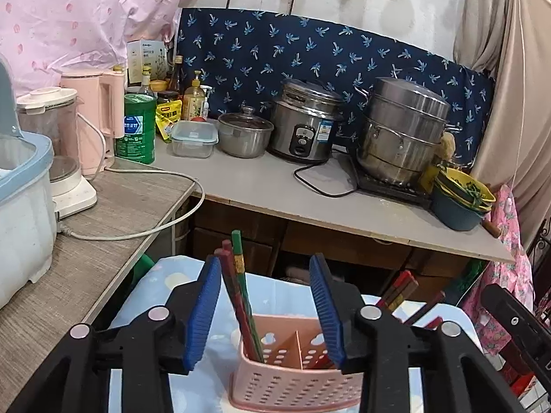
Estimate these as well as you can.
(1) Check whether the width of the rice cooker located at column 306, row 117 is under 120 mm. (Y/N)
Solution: N.
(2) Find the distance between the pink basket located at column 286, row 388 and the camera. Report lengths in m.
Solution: 0.232 m.
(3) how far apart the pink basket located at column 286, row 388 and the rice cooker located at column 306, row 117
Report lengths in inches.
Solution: 30.3 in.
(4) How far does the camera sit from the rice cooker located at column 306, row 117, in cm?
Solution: 85.7 cm.
